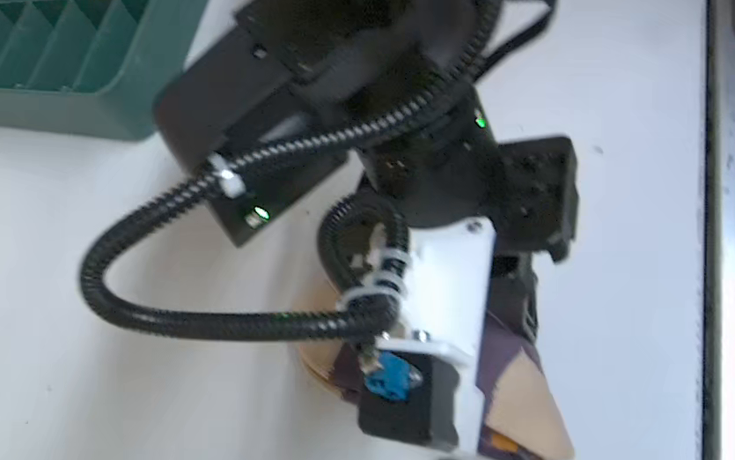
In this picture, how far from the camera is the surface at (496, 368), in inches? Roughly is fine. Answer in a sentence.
The distance between the camera and the surface at (496, 368) comes out to 13 in.

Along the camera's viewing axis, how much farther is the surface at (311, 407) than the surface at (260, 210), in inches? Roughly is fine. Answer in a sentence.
The depth offset of the surface at (311, 407) relative to the surface at (260, 210) is 6 in.

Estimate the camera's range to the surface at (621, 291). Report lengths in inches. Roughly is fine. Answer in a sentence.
The depth of the surface at (621, 291) is 15 in.

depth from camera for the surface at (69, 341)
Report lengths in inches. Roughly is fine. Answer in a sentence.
The depth at the surface at (69, 341) is 17 in.

